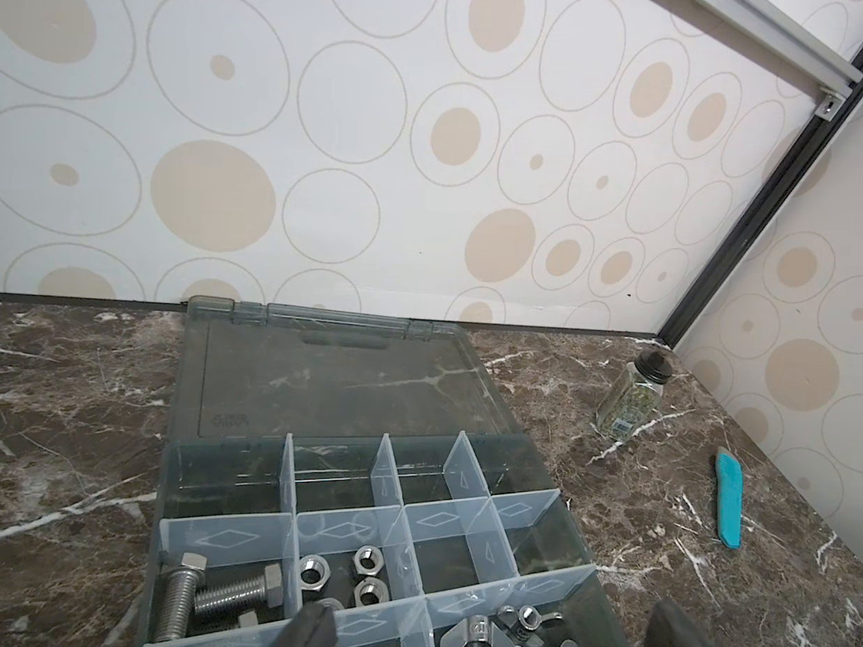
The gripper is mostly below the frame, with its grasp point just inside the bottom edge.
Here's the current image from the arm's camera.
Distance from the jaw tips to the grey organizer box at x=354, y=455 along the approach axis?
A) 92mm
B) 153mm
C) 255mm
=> C) 255mm
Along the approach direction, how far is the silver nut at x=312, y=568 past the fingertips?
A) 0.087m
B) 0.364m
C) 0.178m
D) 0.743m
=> C) 0.178m
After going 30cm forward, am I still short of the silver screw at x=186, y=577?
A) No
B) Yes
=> A) No
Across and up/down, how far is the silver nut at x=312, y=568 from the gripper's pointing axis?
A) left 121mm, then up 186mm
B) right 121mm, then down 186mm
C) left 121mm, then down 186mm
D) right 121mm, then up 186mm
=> C) left 121mm, then down 186mm
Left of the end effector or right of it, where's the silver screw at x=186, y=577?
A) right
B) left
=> B) left
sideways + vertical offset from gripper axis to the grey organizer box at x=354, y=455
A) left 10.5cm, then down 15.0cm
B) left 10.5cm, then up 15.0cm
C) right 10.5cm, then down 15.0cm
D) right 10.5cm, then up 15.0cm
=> A) left 10.5cm, then down 15.0cm
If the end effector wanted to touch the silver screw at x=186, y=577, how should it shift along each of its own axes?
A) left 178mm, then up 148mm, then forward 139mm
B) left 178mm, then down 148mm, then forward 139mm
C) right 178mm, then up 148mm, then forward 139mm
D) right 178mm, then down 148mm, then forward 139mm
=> B) left 178mm, then down 148mm, then forward 139mm
